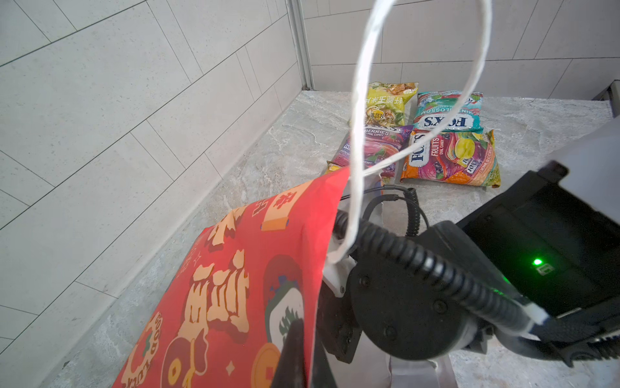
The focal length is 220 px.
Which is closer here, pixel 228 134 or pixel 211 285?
pixel 211 285

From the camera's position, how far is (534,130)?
430 millimetres

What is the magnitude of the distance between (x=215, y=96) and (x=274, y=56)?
0.833 ft

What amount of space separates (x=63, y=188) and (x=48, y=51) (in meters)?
0.185

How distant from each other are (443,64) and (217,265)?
72.9 cm

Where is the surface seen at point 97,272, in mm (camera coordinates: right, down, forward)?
(-384, 118, 409)

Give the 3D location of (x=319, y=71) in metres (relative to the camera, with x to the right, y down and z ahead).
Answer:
(0.066, -0.439, 0.757)

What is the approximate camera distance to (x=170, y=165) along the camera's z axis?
482mm

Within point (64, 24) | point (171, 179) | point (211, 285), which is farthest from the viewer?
point (171, 179)

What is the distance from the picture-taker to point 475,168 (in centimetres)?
38.0

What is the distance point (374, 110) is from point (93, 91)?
0.553 m

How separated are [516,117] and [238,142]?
66.2cm

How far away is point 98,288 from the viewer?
1.363 feet

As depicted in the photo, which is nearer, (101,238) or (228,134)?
(101,238)

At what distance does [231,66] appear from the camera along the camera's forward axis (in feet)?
1.801

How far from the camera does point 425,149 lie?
0.423 m

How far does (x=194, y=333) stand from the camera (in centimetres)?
15.4

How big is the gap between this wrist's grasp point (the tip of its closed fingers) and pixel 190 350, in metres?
0.102

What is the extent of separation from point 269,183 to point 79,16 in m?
0.389

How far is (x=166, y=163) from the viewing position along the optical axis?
0.472 meters

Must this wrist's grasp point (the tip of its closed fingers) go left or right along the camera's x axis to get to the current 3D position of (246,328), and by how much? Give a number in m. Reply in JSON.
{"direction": "left", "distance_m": 0.030}

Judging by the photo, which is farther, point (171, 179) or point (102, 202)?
point (171, 179)

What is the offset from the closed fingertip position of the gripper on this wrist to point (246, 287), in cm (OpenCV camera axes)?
(-3.3, -0.2, 4.2)

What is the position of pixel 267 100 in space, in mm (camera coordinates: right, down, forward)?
(-103, -309, 680)

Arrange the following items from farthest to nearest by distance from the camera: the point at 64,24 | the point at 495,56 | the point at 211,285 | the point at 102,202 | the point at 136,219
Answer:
the point at 495,56, the point at 136,219, the point at 102,202, the point at 64,24, the point at 211,285

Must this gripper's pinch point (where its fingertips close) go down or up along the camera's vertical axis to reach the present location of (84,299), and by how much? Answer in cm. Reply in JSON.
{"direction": "down", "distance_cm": 11.2}

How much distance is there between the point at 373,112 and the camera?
0.532 m
